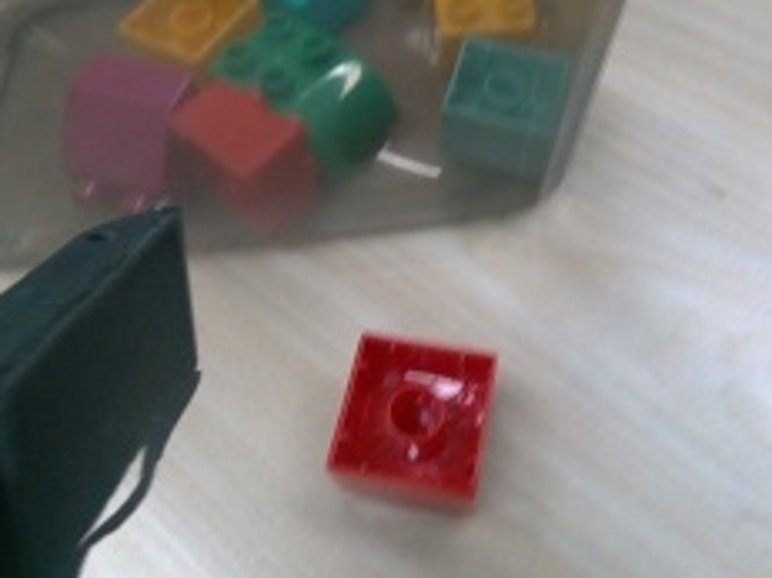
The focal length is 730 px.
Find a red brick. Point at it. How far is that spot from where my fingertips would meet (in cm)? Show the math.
Where the fingertips would meet: pixel (510, 228), depth ≈ 11.2 cm
Red brick: pixel (416, 419), depth ≈ 16.3 cm
Forward = object depth - fingertip depth = 16.3 - 11.2 = 5.1 cm
Right of the fingertips ≈ -1.7 cm
Down from the fingertips ≈ 4.6 cm
Straight-line distance = √(forward² + right² + down²) = √(5.1² + (-1.7)² + 4.6²) = 7.1 cm
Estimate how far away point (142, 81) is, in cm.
13.6
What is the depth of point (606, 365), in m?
0.187
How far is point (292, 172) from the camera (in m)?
0.173
